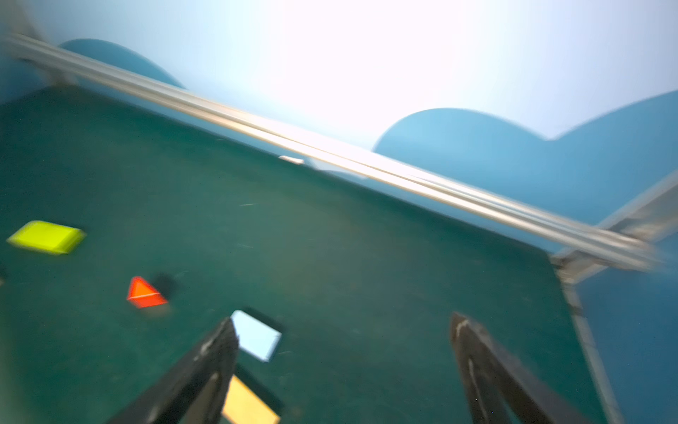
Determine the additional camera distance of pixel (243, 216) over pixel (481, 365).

The depth gap between pixel (481, 365) and the farther pixel (243, 216) is 343 mm.

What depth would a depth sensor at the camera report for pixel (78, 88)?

Looking through the camera, pixel (78, 88) is about 594 mm away.

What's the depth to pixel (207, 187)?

Seen from the camera, pixel (207, 187) lies at a depth of 451 mm.

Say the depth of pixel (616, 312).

The estimated depth of pixel (616, 312) from the camera is 386 mm.

